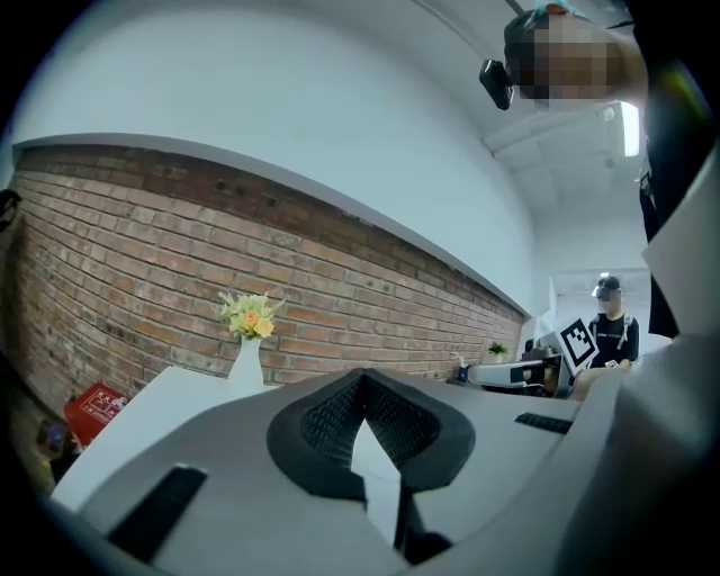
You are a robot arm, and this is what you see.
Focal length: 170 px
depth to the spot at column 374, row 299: 69.7cm.
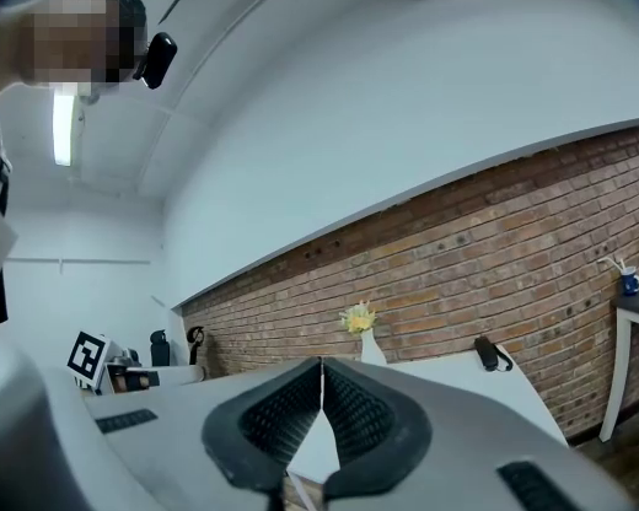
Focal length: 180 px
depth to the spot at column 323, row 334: 93.2cm.
